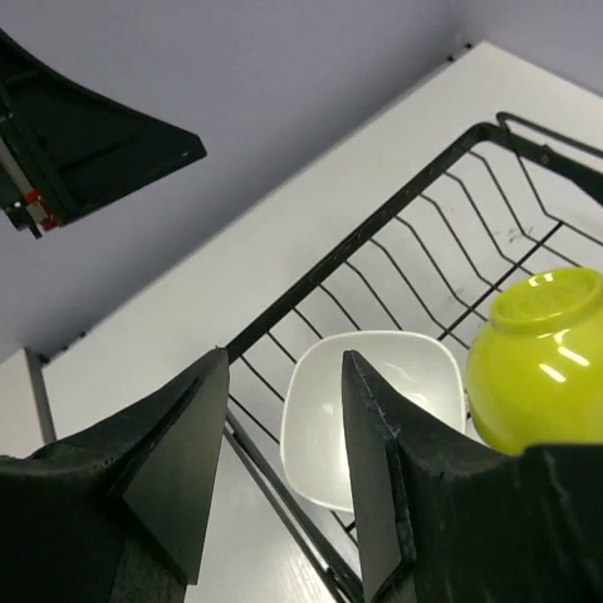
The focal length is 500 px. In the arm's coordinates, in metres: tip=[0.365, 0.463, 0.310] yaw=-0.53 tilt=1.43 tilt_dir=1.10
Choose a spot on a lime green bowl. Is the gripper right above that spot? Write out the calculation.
Lime green bowl: at (582, 357)
Going straight down, the gripper lands at: (431, 507)
Offset right in the image: about 0.097 m
Offset up in the image: about 0.026 m
Image right, in the arm's axes = (cos(yaw), sin(yaw)) = (cos(-0.53), sin(-0.53)) = (0.863, -0.506)
Image up, in the arm's axes = (-sin(yaw), cos(yaw)) = (0.506, 0.863)
Move = offset right * image right + offset up * image up = 0.097 * (0.863, -0.506) + 0.026 * (0.506, 0.863) = (0.097, -0.027) m
Target = tip + move = (0.365, 0.463) + (0.097, -0.027) = (0.462, 0.436) m
Distance to move = sqrt(0.097^2 + (-0.027)^2) = 0.101 m
Lined up (within 0.02 m)? 0.101 >= 0.02, so no
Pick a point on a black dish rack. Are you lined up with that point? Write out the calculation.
Black dish rack: at (500, 210)
Going straight down, the gripper lands at: (431, 507)
Offset right in the image: about 0.103 m
Offset up in the image: about 0.269 m
Image right, in the arm's axes = (cos(yaw), sin(yaw)) = (cos(-0.53), sin(-0.53)) = (0.863, -0.506)
Image up, in the arm's axes = (-sin(yaw), cos(yaw)) = (0.506, 0.863)
Move = offset right * image right + offset up * image up = 0.103 * (0.863, -0.506) + 0.269 * (0.506, 0.863) = (0.225, 0.180) m
Target = tip + move = (0.365, 0.463) + (0.225, 0.180) = (0.590, 0.643) m
Distance to move = sqrt(0.225^2 + 0.180^2) = 0.288 m
Lined up (within 0.02 m)? 0.288 >= 0.02, so no
